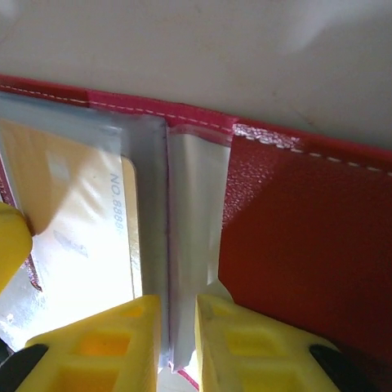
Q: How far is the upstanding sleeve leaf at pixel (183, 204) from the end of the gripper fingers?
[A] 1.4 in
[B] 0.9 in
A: [A]
